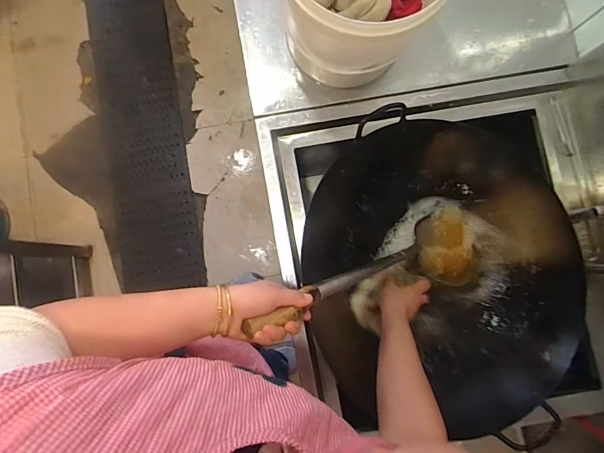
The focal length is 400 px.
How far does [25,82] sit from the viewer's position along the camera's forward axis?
4.516 feet

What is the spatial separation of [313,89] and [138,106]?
0.979 metres

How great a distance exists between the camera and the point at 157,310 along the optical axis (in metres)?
0.429

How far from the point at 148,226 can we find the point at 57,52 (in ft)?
2.361

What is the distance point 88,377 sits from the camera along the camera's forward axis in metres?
0.215

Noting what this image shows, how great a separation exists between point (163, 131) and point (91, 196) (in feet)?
1.130

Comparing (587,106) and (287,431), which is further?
(587,106)

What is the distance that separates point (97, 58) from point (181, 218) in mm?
672

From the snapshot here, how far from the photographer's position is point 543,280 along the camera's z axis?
2.348ft

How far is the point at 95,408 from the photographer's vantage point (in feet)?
0.639

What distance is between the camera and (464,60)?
2.369ft

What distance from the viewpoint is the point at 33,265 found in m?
1.130

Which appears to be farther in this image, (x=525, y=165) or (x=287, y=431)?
(x=525, y=165)

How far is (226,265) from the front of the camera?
1.378 metres

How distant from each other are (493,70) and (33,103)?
1.470 metres

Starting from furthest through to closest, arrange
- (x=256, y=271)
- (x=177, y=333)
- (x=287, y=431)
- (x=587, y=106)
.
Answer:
(x=256, y=271)
(x=587, y=106)
(x=177, y=333)
(x=287, y=431)

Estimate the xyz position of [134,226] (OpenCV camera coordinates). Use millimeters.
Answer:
(-597, -1, 1380)

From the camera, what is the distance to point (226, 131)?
1.447 m

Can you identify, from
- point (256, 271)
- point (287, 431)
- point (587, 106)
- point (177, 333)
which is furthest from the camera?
point (256, 271)

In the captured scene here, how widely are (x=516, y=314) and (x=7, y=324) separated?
73.9cm

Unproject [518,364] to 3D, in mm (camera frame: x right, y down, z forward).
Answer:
(353, 226, 676)

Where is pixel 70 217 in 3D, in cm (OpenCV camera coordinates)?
(-80.9, -3.3, 134.6)
